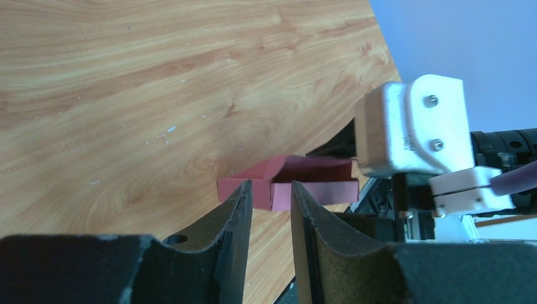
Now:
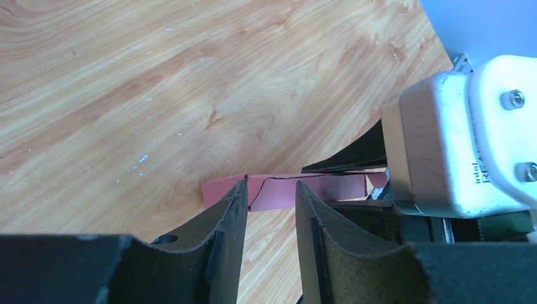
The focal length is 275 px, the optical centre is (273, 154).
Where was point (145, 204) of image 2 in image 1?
[167, 169]
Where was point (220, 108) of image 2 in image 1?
[237, 103]
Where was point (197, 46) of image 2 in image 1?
[226, 49]
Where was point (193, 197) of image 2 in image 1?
[207, 173]
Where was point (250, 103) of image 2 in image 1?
[262, 105]
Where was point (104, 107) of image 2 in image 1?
[145, 78]
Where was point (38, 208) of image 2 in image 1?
[76, 150]
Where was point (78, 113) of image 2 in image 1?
[124, 77]
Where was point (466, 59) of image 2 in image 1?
hidden
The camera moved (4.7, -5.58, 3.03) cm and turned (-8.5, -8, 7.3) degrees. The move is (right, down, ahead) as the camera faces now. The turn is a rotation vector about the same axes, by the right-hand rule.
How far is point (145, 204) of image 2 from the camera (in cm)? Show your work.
In image 1: (167, 169)
Lens distortion: small
Corrected for the turn = (167, 169) rotated by (8.5, 8, -7.3) degrees = (209, 139)
Shift in y = 139 - 204 = -65 px
Pixels from centre = 139 - 154 = -15 px
Depth = (focal length * move down - pixels from centre * move ahead) / shift = (275 * (-5.58) - (-15) * 3.03) / (-65) = (-1534.5 - (-45.45)) / (-65) = -1489.05 / (-65) = 22.9 cm
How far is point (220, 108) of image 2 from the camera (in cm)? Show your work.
In image 1: (237, 103)
Lens distortion: small
Corrected for the turn = (237, 103) rotated by (8.5, 8, -7.3) degrees = (266, 63)
Shift in x = 266 - 220 = 46 px
Pixels from centre = 266 - 273 = -7 px
Depth = (focal length * move right - pixels from centre * move ahead) / shift = (275 * 4.7 - (-7) * 3.03) / 46 = (1292.5 - (-21.21)) / 46 = 1313.71 / 46 = 28.6 cm
